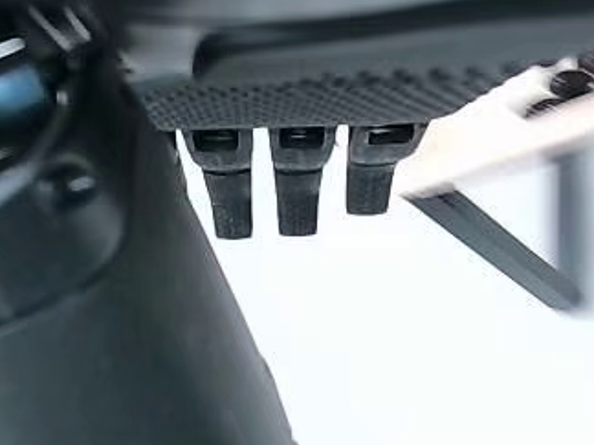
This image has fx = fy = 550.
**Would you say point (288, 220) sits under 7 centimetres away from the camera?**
No

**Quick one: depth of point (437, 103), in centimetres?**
8.1 centimetres

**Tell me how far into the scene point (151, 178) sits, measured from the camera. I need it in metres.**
0.064 metres

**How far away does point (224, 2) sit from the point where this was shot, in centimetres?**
5.5 centimetres

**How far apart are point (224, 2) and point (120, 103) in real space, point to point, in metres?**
0.016 metres

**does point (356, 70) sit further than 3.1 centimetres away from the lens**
Yes

